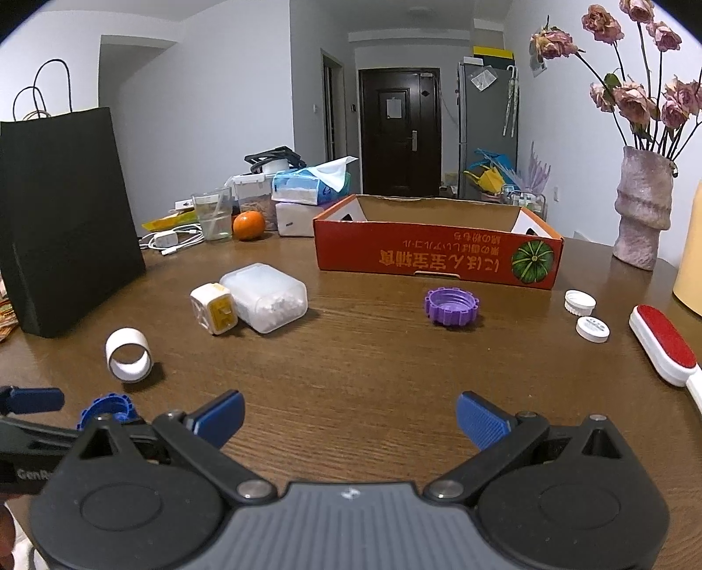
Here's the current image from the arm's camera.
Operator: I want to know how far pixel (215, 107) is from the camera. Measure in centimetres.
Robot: Somewhere near 246.3 cm.
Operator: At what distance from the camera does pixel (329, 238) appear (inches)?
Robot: I'd say 16.5 in.
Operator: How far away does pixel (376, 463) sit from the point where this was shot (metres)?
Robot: About 0.182 m from the camera.
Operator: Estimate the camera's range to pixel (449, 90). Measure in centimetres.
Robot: About 364.1 cm from the camera.
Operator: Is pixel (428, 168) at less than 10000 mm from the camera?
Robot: Yes.
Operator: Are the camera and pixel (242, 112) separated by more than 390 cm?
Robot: No.
